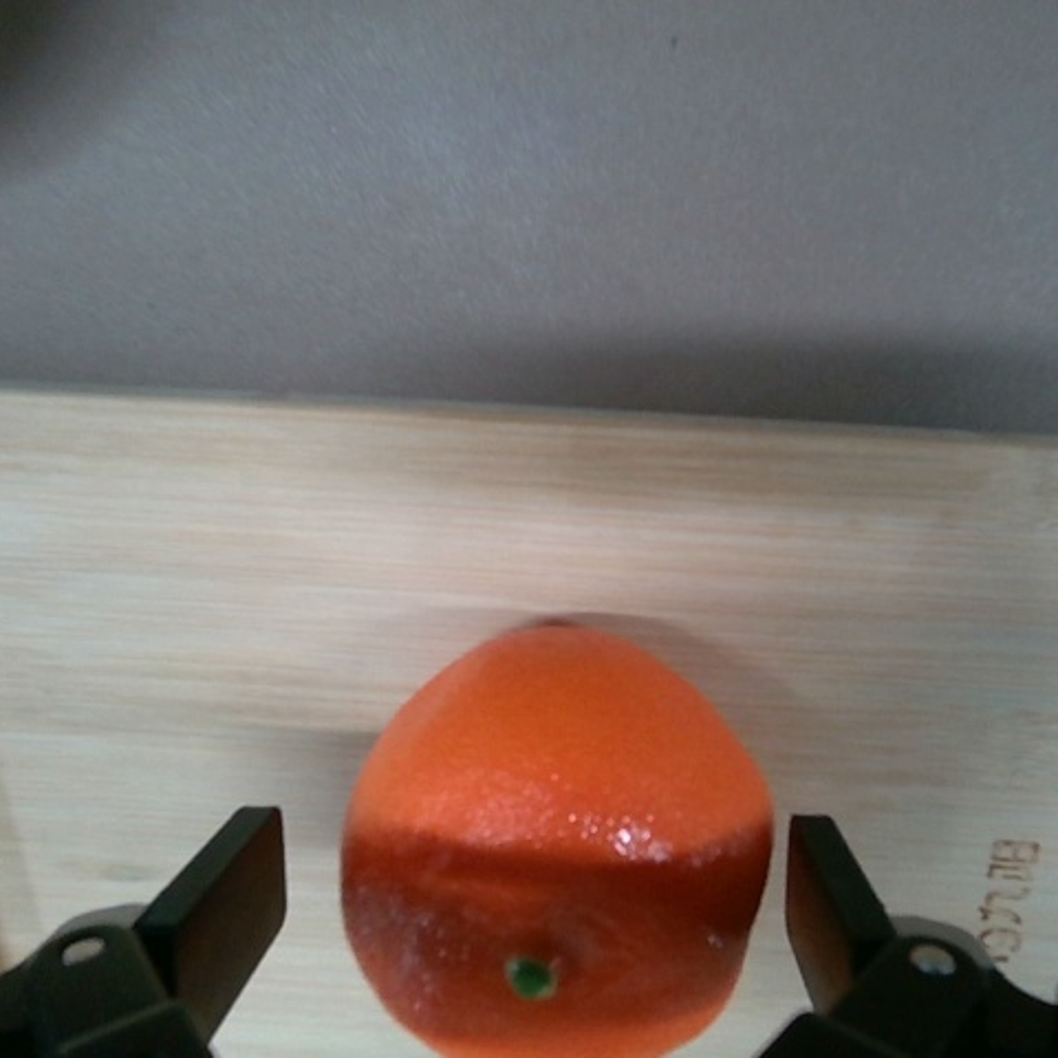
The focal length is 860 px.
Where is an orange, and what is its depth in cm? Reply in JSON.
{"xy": [556, 825], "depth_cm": 12.4}
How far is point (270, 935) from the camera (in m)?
0.144
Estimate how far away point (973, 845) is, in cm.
18.3
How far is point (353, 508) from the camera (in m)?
0.167
